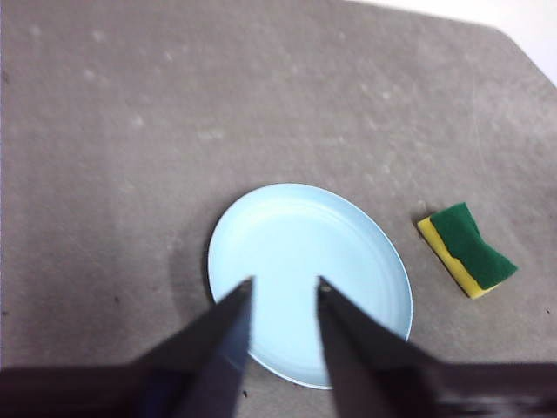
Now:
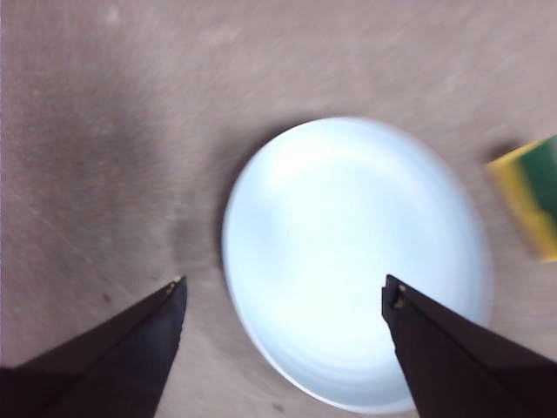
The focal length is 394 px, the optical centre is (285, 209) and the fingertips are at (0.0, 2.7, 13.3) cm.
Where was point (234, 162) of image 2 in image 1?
[218, 212]
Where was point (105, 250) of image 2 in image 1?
[119, 266]
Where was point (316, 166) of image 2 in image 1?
[280, 216]
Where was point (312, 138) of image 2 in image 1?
[276, 195]
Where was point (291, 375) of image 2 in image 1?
[262, 363]
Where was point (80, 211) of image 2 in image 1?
[104, 239]
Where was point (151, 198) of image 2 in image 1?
[156, 234]
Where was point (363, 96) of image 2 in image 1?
[317, 174]
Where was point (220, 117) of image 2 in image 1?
[210, 184]
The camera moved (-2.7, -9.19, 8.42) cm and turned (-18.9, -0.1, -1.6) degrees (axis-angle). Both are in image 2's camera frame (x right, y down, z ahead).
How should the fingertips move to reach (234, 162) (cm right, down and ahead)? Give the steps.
In image 1: (218, 212)
Lens distortion: small
With the camera's turn undone = (218, 212) rotated by (18.9, 0.1, 1.6) degrees = (217, 75)
Disparity in y = 75 - 162 = -87 px
Pixels from centre = 75 - 209 = -134 px
Depth = (focal length * move down - pixels from centre * move ahead) / disparity = (394 * (-9.19) - (-134) * 8.42) / (-87) = (-3620.86 - (-1128.28)) / (-87) = -2492.58 / (-87) = 28.7 cm
Right of the camera = (x - centre x) * depth / focal length = (234 - 285) * 28.7 / 394 = -3.7 cm
Down from the camera = (y - centre y) * depth / focal length = (162 - 209) * 28.7 / 394 = -3.4 cm
From the fingertips = (right, down, depth) - fingertips = (-3.7, -3.4, 28.7) - (0.0, 2.7, 13.3) = (-3.7, -6.1, 15.4) cm
Between the fingers? no
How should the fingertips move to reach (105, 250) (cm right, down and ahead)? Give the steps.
In image 1: (119, 266)
Lens distortion: small
With the camera's turn undone = (119, 266) rotated by (18.9, 0.1, 1.6) degrees = (119, 130)
Disparity in y = 130 - 250 = -120 px
Pixels from centre = 130 - 209 = -79 px
Depth = (focal length * move down - pixels from centre * move ahead) / disparity = (394 * (-9.19) - (-79) * 8.42) / (-120) = (-3620.86 - (-665.18)) / (-120) = -2955.68 / (-120) = 24.6 cm
Right of the camera = (x - centre x) * depth / focal length = (105 - 285) * 24.6 / 394 = -11.2 cm
Down from the camera = (y - centre y) * depth / focal length = (250 - 209) * 24.6 / 394 = 2.6 cm
From the fingertips = (right, down, depth) - fingertips = (-11.2, 2.6, 24.6) - (0.0, 2.7, 13.3) = (-11.2, -0.1, 11.3) cm
Between the fingers? no
